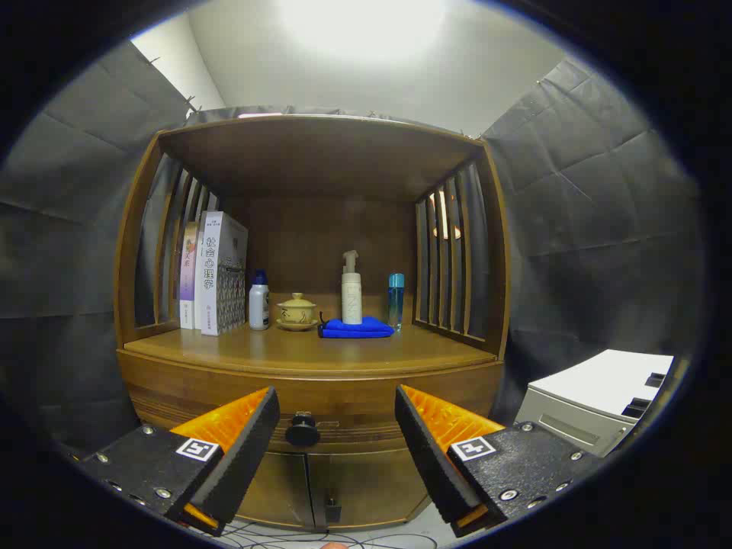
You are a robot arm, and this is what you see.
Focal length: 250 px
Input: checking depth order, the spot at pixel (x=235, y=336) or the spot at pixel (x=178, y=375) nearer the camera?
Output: The spot at pixel (x=178, y=375)
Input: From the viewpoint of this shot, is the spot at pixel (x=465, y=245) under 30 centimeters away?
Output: No
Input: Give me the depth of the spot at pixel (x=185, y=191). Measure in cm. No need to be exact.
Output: 37 centimeters
